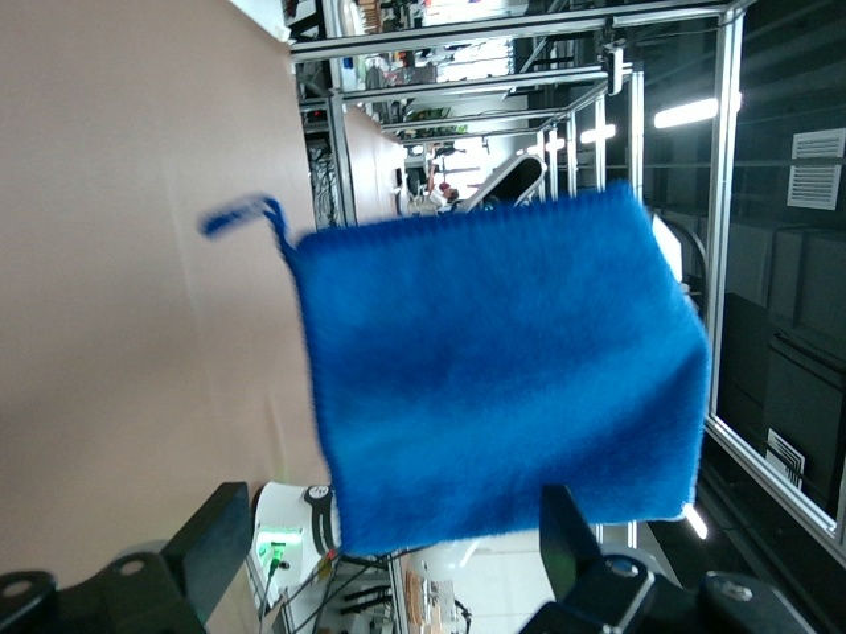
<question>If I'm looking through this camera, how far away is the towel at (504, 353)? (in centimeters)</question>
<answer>Around 19.3 cm.</answer>
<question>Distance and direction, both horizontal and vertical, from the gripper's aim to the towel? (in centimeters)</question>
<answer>The move is 3.9 cm right and 4.8 cm up.</answer>
